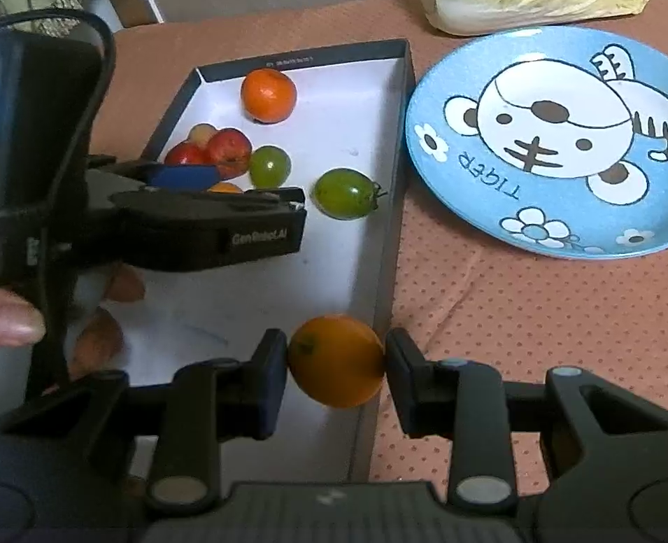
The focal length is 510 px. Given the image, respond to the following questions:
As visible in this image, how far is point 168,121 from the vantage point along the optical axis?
358 mm

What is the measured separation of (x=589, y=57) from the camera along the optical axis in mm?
319

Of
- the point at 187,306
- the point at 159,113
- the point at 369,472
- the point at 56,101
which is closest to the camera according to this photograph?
the point at 56,101

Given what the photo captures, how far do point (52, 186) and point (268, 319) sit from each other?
0.160 m

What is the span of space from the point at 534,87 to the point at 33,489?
1.193 ft

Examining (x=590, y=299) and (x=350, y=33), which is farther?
(x=350, y=33)

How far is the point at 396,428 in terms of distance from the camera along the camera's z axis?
0.230 m

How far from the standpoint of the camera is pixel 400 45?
0.337m

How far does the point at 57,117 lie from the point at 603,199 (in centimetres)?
27.2

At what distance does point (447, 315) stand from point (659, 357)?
0.365 feet

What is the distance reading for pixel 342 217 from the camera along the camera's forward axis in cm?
29.7

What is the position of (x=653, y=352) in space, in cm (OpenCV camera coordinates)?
(15.4, 4.3, 21.6)

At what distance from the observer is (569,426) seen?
7.3 cm

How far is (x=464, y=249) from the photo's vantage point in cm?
27.7

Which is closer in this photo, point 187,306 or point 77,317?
point 77,317

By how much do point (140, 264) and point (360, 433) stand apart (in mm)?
112

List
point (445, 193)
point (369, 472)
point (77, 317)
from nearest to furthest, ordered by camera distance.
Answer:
point (77, 317) → point (369, 472) → point (445, 193)

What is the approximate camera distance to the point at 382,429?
231 mm

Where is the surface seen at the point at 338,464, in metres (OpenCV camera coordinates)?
(0.002, 0.088, 0.225)

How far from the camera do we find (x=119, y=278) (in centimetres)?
20.7

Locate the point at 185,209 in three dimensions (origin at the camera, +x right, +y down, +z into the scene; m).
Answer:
(-0.054, -0.022, 0.184)

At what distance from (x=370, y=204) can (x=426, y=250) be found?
0.040 metres

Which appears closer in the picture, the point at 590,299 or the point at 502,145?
the point at 590,299
